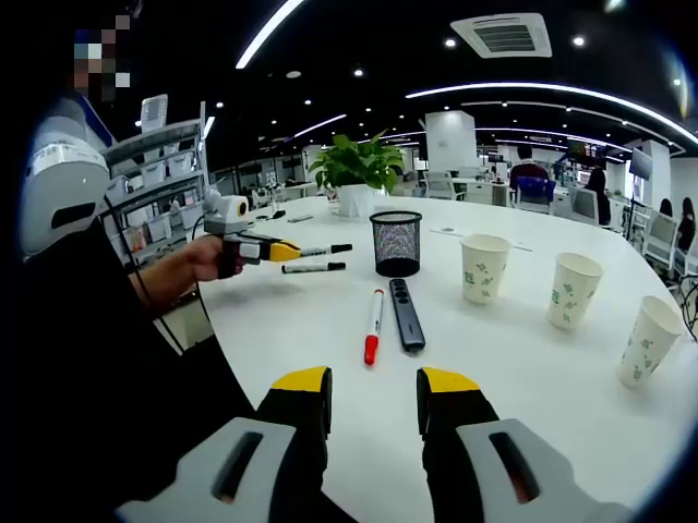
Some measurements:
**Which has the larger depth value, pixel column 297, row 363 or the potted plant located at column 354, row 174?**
the potted plant located at column 354, row 174

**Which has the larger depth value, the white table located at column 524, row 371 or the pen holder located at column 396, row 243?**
the pen holder

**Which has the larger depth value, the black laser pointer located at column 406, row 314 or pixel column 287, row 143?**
pixel column 287, row 143

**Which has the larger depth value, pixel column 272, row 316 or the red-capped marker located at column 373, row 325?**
pixel column 272, row 316

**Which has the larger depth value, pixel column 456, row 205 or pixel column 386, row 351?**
pixel column 456, row 205

